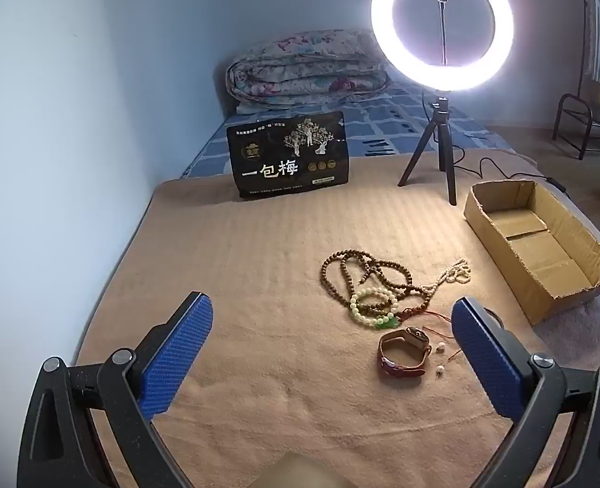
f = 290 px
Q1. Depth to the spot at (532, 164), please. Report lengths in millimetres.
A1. That's 579 millimetres.

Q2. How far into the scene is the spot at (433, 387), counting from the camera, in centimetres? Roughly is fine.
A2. About 26 centimetres from the camera.

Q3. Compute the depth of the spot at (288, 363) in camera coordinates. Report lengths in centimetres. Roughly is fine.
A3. Approximately 32 centimetres.

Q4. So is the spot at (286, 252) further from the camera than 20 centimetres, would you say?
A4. yes

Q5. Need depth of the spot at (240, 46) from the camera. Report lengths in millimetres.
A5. Somewhere near 1250 millimetres.

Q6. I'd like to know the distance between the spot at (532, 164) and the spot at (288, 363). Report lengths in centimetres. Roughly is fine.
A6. roughly 78 centimetres

